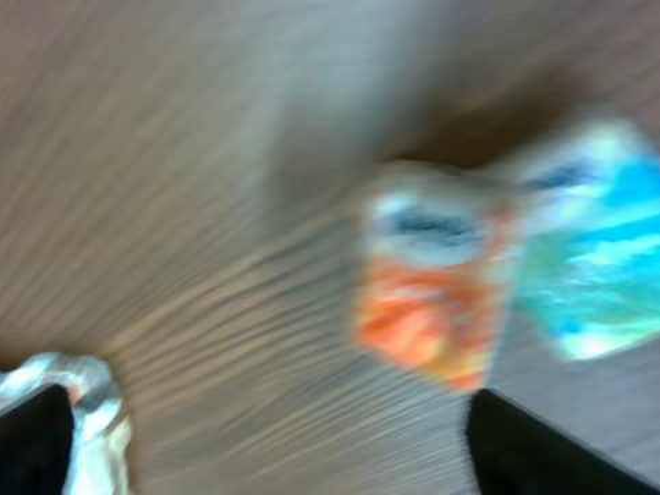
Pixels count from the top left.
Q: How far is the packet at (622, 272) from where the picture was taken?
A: 14.0 centimeters
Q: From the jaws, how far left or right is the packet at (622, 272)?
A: 10.8 centimeters right
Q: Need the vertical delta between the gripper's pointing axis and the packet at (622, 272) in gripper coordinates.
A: 0.5 centimeters up
